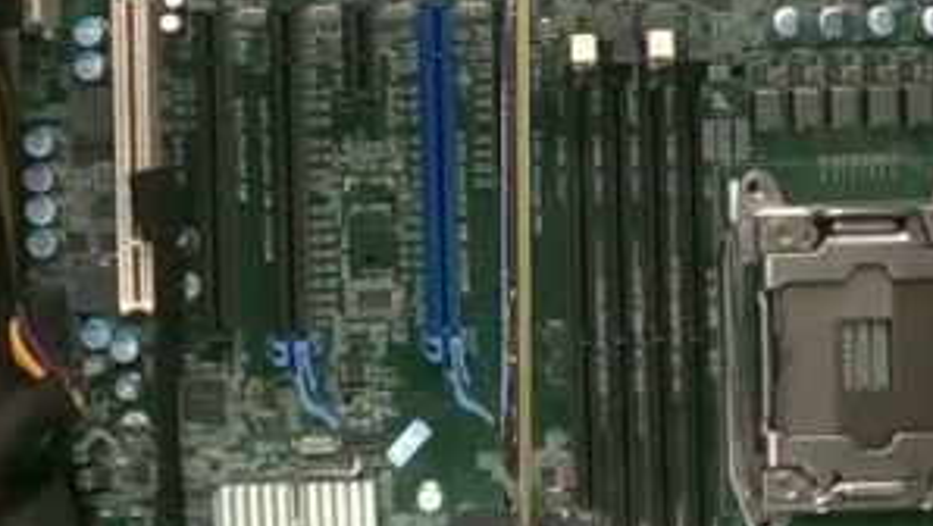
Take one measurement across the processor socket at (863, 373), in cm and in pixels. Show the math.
Physical size ≈ 8.4 cm
Opposite edges: (858, 204), (868, 508)
Apparent size = sqrt((868 - 858)^2 + (508 - 204)^2) = 304 px
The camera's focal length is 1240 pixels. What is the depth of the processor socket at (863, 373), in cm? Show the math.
Distance = focal length * physical size / apparent size = 1240 * 8.4 / 304 = 34.3 cm
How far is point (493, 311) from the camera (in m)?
0.347
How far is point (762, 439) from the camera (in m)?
0.342
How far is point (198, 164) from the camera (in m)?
0.345
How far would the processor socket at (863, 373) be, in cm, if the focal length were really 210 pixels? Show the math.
Distance = focal length * physical size / apparent size = 210 * 8.4 / 304 = 5.8 cm
